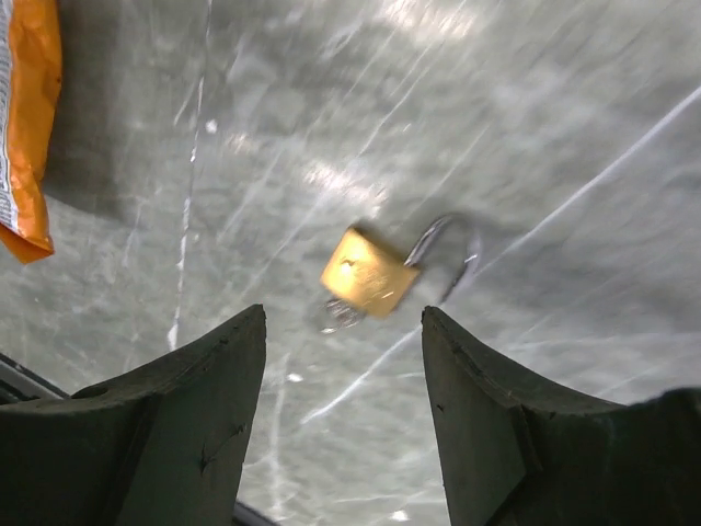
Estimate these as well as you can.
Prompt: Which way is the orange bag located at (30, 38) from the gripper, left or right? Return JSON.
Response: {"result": "left"}

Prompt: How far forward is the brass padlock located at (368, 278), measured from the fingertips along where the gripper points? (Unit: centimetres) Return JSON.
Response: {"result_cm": 3.9}

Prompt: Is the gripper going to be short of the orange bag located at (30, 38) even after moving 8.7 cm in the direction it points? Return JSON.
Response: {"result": true}

